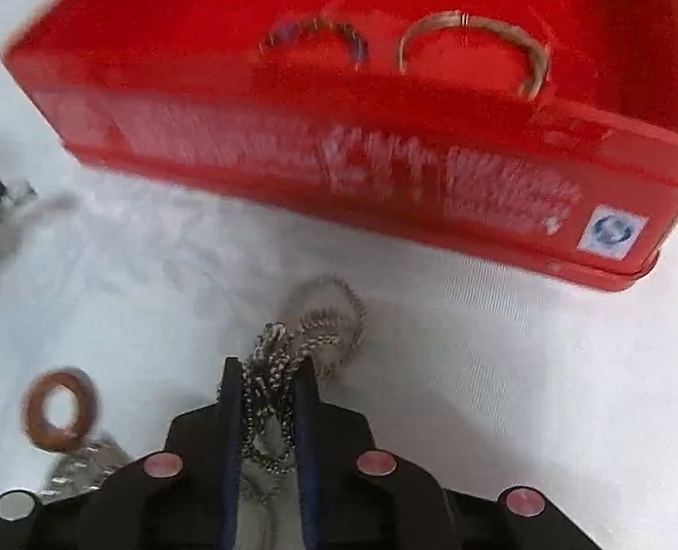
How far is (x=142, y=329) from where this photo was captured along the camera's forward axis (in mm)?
156

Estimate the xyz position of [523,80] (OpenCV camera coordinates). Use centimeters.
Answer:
(8.0, -7.9, 18.2)

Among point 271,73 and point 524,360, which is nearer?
point 271,73

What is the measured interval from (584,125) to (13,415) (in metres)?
0.200

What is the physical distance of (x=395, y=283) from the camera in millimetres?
152

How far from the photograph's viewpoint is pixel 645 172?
0.093 m

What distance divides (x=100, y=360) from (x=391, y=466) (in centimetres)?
11.7

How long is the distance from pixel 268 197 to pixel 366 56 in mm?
87

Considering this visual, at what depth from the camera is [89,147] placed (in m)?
0.181

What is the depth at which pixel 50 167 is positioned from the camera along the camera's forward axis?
0.206m

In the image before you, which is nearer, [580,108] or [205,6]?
[580,108]

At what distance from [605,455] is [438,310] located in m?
0.068

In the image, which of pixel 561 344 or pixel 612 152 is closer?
pixel 612 152

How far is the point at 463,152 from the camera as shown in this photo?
112mm

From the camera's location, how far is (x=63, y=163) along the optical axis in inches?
8.06

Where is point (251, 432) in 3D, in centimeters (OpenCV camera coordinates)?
(-2.2, 4.2, 12.3)

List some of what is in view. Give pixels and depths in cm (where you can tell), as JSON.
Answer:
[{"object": "brown ring", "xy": [62, 408]}, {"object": "red tin", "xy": [346, 152], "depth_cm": 12.8}, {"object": "silver chain necklace", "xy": [307, 333]}, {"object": "gold bangle", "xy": [473, 41]}, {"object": "beaded bracelet", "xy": [314, 27]}]

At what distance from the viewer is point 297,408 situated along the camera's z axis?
0.101m
